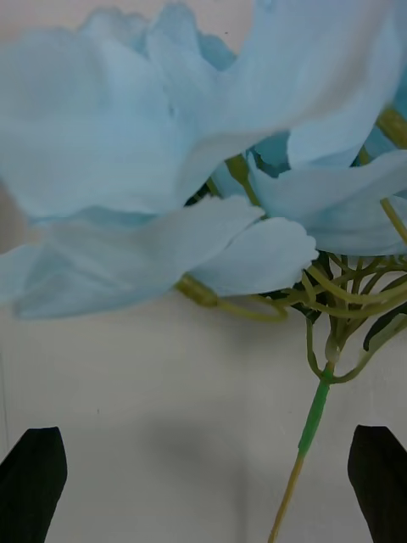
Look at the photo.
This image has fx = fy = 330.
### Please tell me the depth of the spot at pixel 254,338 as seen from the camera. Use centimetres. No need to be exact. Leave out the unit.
15

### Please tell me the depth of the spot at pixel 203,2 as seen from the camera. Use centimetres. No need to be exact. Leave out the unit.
13

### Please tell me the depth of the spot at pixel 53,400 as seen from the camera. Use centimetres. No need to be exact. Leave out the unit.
17

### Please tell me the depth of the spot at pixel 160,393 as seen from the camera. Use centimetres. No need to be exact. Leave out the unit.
16

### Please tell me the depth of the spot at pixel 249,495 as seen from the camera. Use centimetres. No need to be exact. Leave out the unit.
16

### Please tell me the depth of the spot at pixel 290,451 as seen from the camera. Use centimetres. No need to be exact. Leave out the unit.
16

